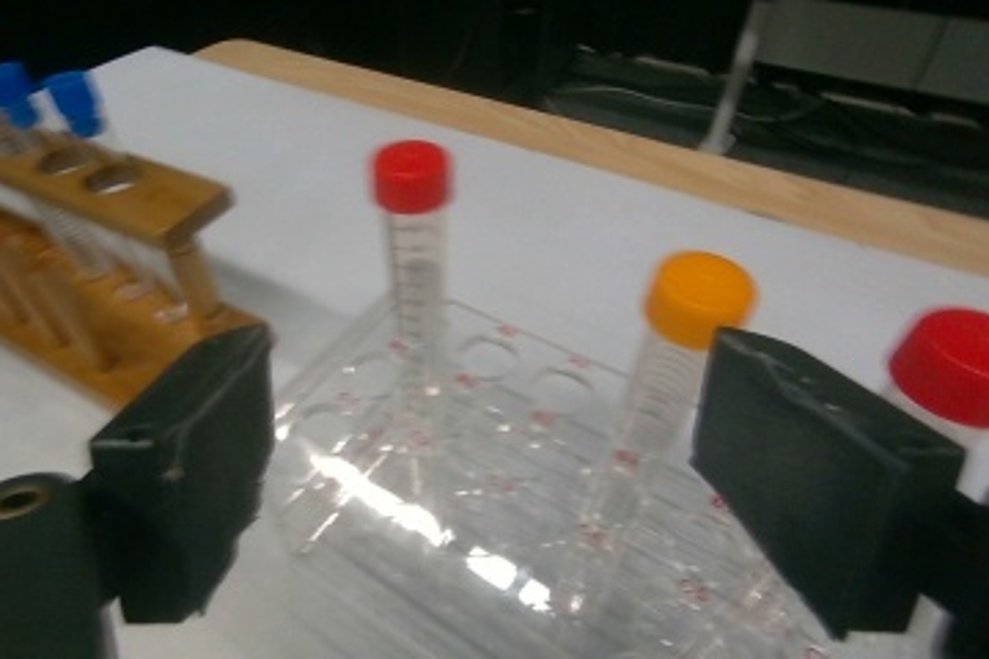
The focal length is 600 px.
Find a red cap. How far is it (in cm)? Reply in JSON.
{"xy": [949, 361], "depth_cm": 10.0}
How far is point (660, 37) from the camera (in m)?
1.95
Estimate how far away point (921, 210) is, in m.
0.38
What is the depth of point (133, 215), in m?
0.21
